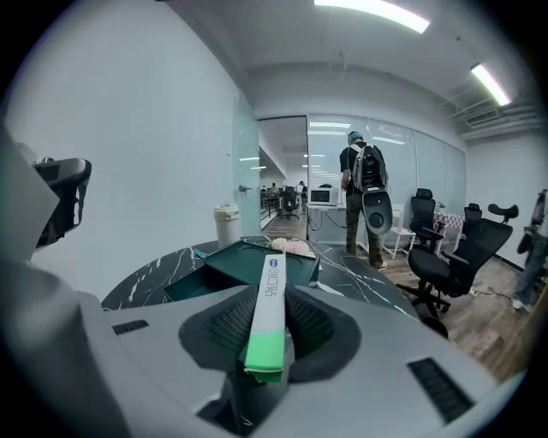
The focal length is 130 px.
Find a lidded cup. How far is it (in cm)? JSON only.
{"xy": [225, 225], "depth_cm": 41.5}
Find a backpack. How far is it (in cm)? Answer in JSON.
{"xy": [371, 169], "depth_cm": 105.1}
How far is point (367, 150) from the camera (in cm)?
99.5
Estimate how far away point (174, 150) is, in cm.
68.0
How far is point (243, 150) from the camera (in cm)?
165.3
